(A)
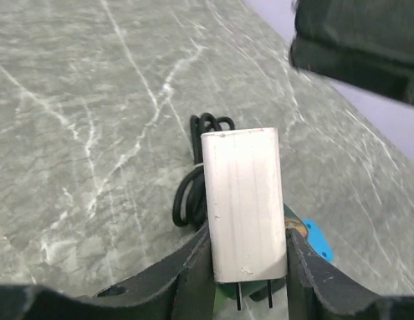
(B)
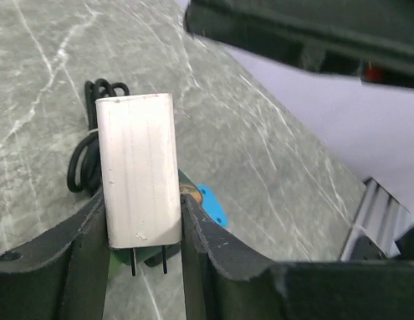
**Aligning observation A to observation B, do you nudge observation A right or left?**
left

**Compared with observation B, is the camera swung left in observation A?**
yes

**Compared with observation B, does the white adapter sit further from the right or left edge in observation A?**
left

